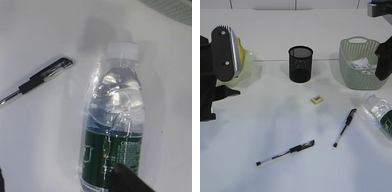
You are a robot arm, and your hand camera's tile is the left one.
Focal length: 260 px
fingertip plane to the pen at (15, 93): 18.7 centimeters
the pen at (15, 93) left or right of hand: Left
